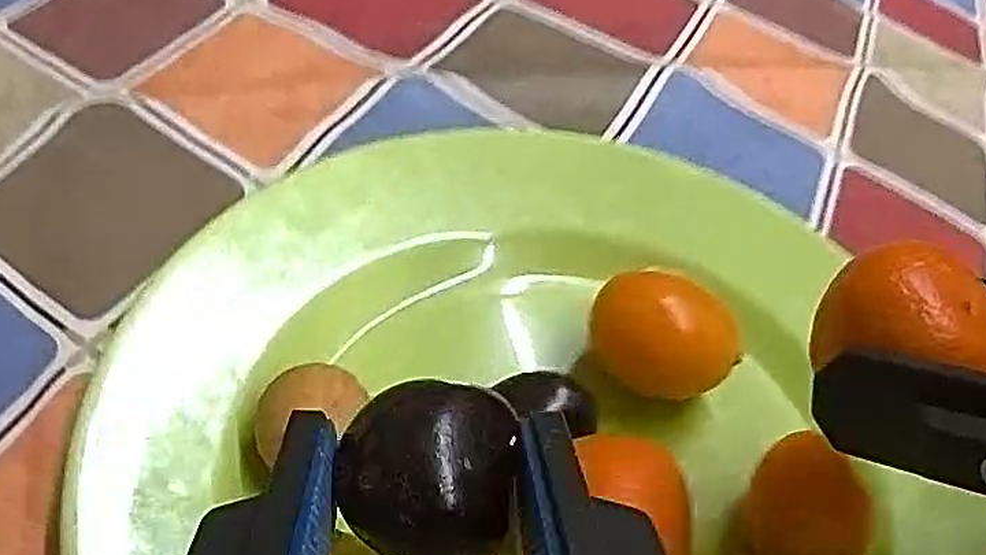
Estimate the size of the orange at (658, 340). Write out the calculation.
Physical size ≈ 3.0 cm
Endpoints: (627, 386), (698, 283)
Size in pixels = √((698 - 627)² + (386 - 283)²) = 125 px
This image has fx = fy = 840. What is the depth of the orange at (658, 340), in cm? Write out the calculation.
Depth = focal length · physical size / size in pixels = 840 · 3.0 / 125 = 20.2 cm
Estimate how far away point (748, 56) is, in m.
0.340
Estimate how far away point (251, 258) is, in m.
0.204
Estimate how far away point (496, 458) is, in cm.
11.0
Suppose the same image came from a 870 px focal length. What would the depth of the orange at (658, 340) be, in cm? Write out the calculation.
Depth = focal length · physical size / size in pixels = 870 · 3.0 / 125 = 20.9 cm
